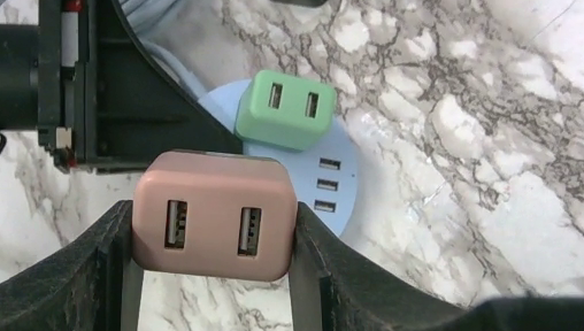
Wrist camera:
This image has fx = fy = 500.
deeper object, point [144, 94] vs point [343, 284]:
Point [144, 94]
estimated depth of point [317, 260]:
10 cm
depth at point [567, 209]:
27 cm
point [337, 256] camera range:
10 cm
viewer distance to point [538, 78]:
29 cm
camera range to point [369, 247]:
30 cm
